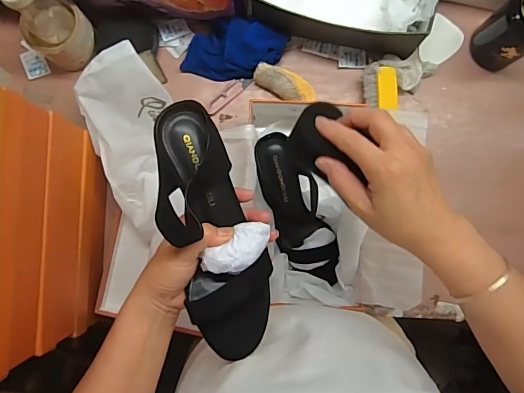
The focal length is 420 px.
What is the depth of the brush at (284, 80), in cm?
65.7
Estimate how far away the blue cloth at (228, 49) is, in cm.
65.2
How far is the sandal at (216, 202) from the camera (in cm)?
38.8
